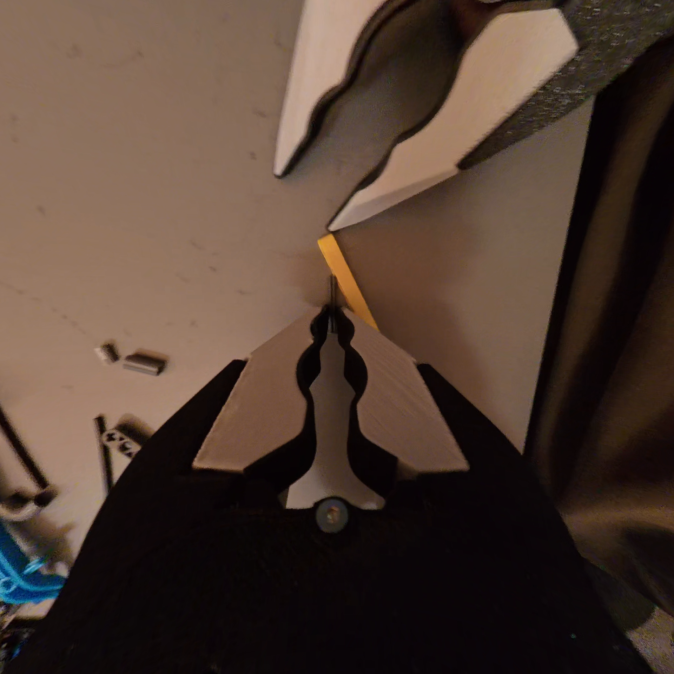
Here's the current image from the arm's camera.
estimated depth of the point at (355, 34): 9 cm
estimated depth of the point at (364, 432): 7 cm
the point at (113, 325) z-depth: 14 cm
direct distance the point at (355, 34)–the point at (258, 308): 11 cm
